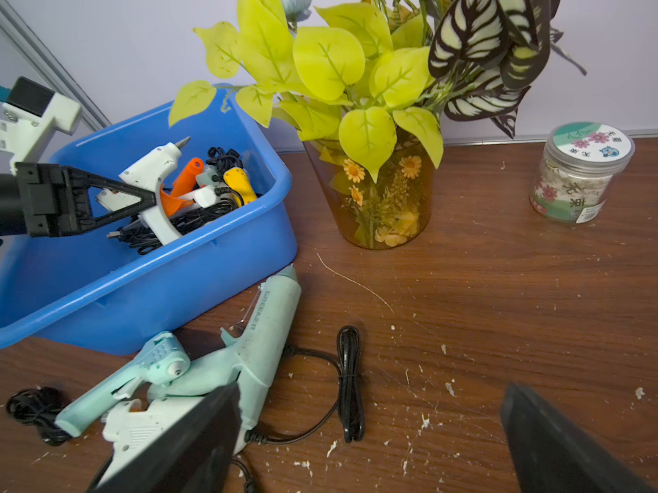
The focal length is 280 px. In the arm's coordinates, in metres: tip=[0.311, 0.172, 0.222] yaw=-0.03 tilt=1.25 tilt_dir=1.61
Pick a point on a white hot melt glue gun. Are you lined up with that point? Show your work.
White hot melt glue gun: pixel (152, 168)
Spot straight below the gripper: (416, 488)
Gap right in the picture ≈ -0.274 m
Gap up in the picture ≈ 0.269 m
Picture right, in the arm's axes = (cos(yaw), sin(yaw)) = (cos(-0.03), sin(-0.03)) = (1.000, -0.030)
Picture up, in the arm's axes = (-sin(yaw), cos(yaw)) = (0.030, 1.000)
Move = gap right × picture right + gap up × picture up = -0.274 × (1.000, -0.030) + 0.269 × (0.030, 1.000) = (-0.266, 0.277) m
Target = tip + move = (0.311, 0.172) + (-0.266, 0.277) = (0.045, 0.449) m
Distance to move = √((-0.266)² + 0.277²) = 0.384 m
Lined up (within 0.02 m)? 0.384 ≥ 0.02, so no
